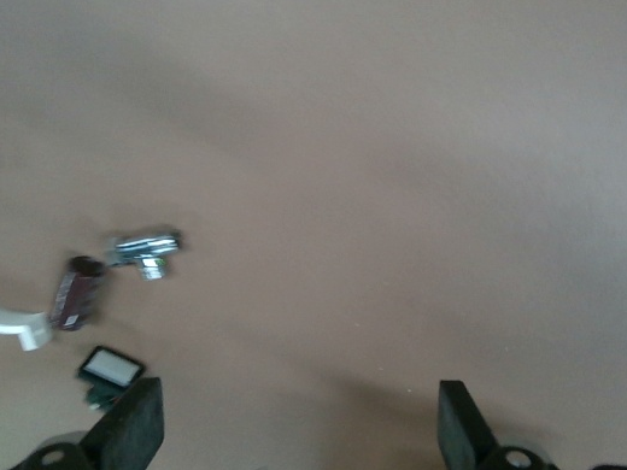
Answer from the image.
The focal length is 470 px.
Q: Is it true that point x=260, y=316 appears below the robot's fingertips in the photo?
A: No.
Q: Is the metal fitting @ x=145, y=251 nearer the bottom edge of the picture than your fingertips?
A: No.
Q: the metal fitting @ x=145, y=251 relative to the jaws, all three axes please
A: 14.0 cm left, 2.5 cm up, 21.7 cm forward.
